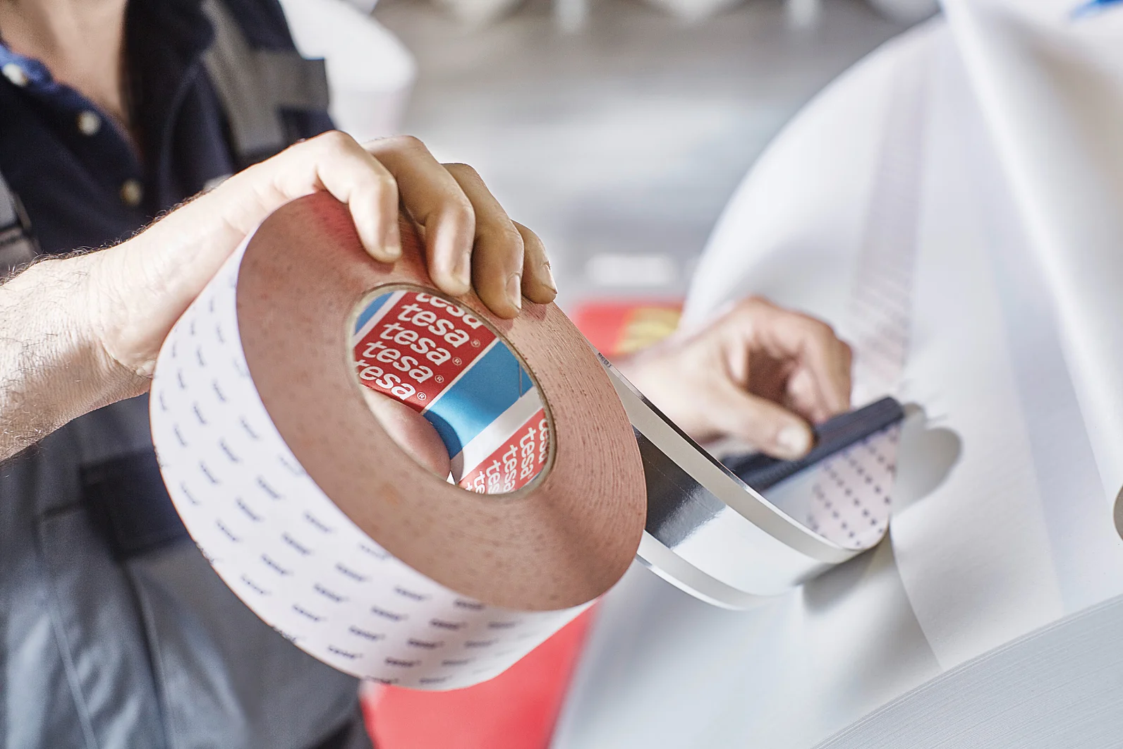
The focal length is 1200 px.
Prompt: Which is closer to the camera if you compare the cardboard core at (x=449, y=390) and the surface at (x=170, y=24)?
Response: cardboard core at (x=449, y=390)

Prompt: Determine the distance from the cardboard core at (x=449, y=390) to the surface at (x=1120, y=366). In millimeters, please. Just the number.
Response: 254

Prompt: Distance from the surface at (x=501, y=314) to the surface at (x=584, y=506)? In millimeters, please. Just the number.
Response: 74

Prompt: Compare the depth of the surface at (x=1120, y=366) and the surface at (x=584, y=506); which is closer to the camera?
Response: surface at (x=584, y=506)

Prompt: How far into the scene is the surface at (x=501, y=314), counting from the camera? In millimeters, please. Just the number.
Response: 415

